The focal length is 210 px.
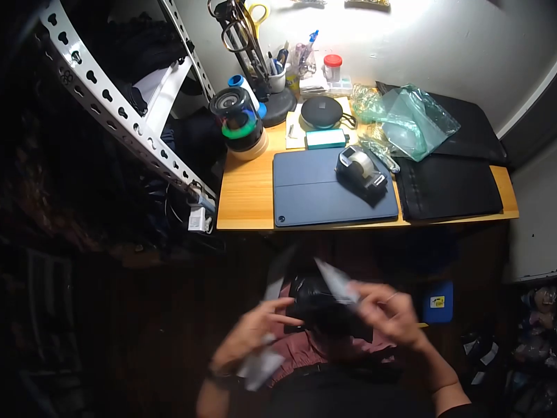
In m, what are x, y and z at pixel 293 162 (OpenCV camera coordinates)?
(0.030, -0.096, 0.436)

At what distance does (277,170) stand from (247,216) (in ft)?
0.373

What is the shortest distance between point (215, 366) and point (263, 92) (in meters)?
0.552

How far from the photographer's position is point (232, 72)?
0.500m

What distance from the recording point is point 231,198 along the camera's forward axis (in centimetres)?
44.3

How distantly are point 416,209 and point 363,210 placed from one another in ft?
0.370

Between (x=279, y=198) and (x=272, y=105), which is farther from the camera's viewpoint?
(x=272, y=105)

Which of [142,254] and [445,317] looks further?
[142,254]

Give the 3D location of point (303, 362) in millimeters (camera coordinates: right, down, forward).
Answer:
(44, 320, 360)

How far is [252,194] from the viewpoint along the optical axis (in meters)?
0.435

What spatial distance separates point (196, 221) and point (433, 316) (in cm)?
73.6

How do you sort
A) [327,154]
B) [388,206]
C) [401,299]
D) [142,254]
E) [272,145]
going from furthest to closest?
[142,254], [272,145], [327,154], [388,206], [401,299]

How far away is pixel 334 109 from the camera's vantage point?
428mm

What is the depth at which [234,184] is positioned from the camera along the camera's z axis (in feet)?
1.489

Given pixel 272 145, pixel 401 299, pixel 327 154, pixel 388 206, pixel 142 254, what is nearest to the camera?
pixel 401 299

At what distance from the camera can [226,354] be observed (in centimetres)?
25.1

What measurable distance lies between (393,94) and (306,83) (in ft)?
0.744

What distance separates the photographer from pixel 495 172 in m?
0.335

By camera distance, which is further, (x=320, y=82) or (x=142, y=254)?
(x=142, y=254)

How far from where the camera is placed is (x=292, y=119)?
48.0cm

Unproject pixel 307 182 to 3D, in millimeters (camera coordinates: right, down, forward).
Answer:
(56, -51, 416)

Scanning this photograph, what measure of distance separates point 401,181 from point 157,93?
0.488 metres

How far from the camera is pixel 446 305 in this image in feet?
1.514
